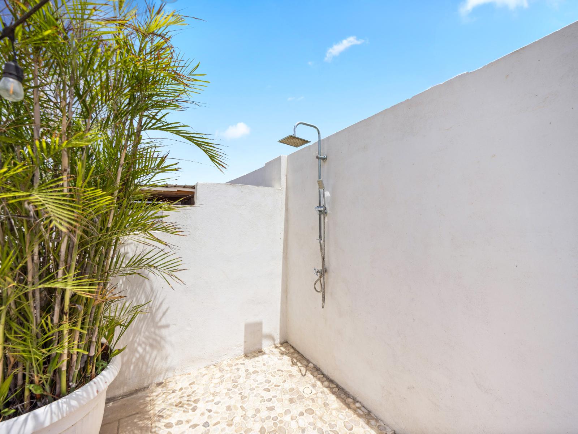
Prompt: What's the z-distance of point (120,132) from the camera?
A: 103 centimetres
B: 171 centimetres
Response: B

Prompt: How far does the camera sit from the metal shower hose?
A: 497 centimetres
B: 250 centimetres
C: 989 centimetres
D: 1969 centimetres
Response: B

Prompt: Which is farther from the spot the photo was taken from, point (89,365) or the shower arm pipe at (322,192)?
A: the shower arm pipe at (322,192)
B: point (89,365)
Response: A

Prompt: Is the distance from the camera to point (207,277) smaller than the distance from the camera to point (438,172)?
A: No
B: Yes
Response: A

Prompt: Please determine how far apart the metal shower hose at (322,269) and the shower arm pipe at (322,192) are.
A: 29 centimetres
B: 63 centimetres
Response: B

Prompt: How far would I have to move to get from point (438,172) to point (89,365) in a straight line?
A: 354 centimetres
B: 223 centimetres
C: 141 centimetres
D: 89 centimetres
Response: B

